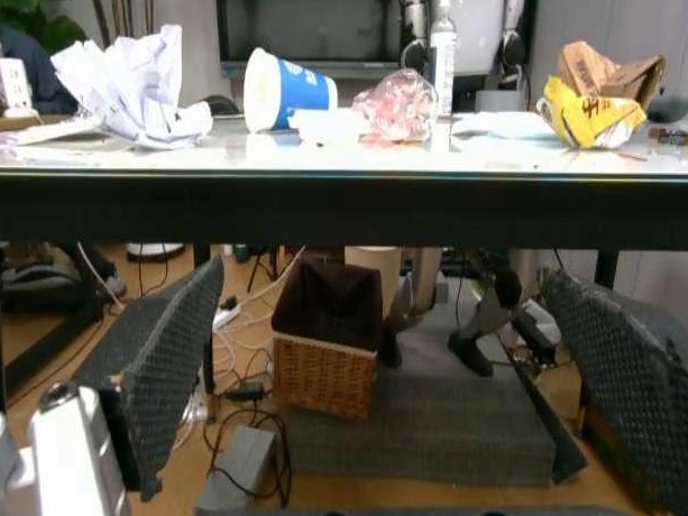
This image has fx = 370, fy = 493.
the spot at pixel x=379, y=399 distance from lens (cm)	116.5
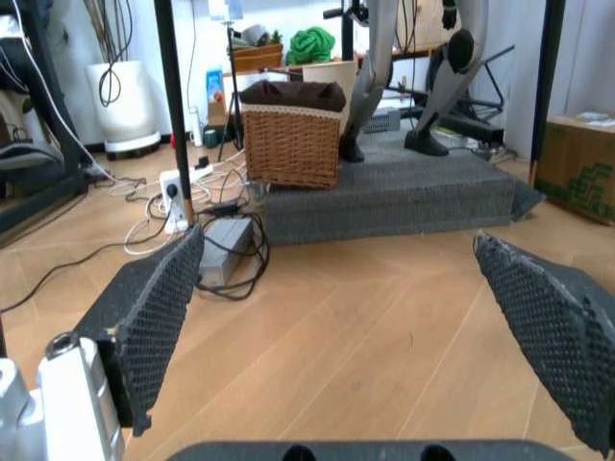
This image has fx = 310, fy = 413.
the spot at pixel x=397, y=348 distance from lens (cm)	61.7
